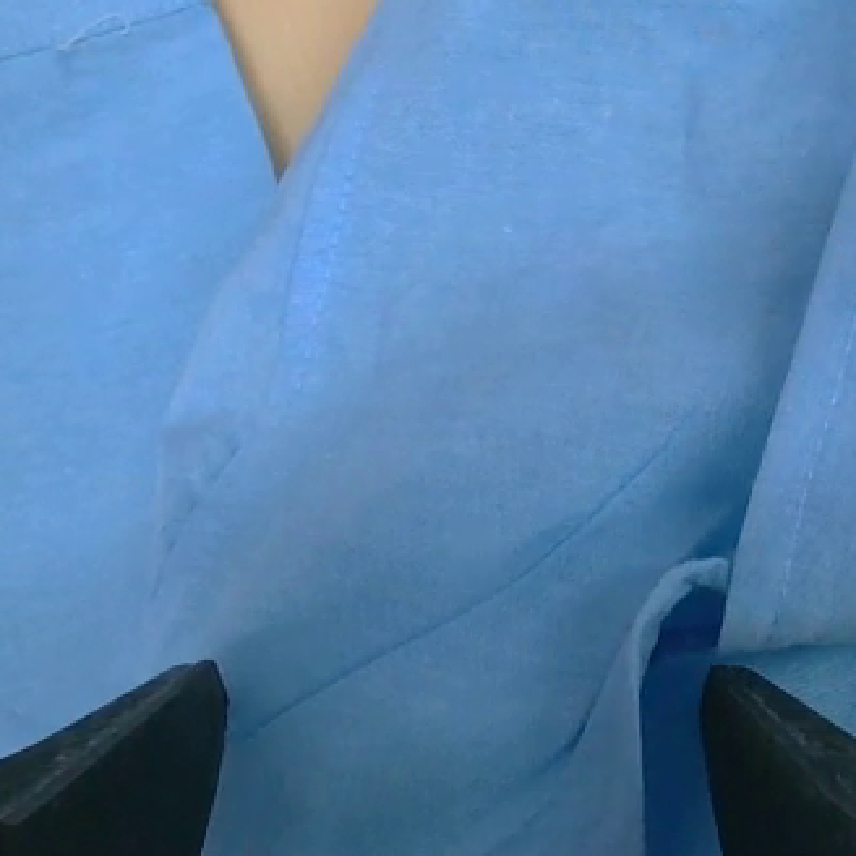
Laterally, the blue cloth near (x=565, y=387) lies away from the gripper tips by 1.6 cm right.
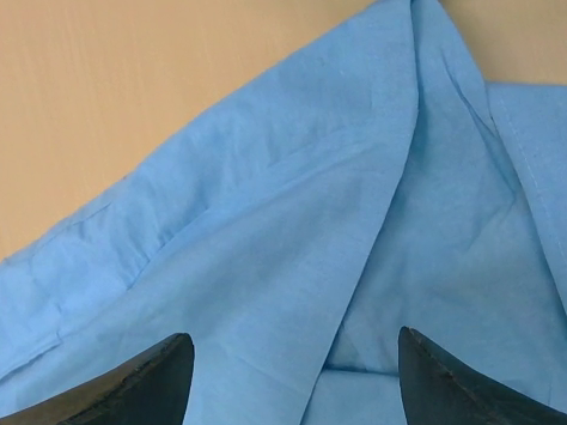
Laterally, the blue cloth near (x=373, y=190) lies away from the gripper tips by 3.7 cm right.
